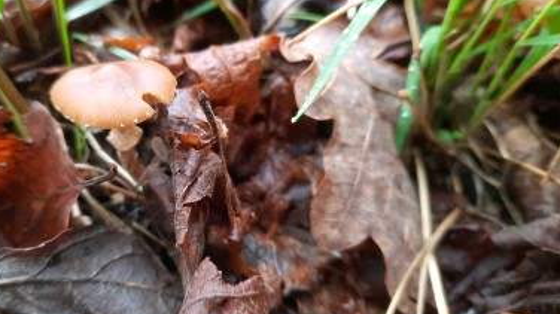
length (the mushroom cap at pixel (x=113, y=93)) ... 3.0 centimeters.
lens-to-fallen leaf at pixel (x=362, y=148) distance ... 23.7 centimeters.
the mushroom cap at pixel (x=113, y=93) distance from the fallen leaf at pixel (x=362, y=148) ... 7.1 centimeters.
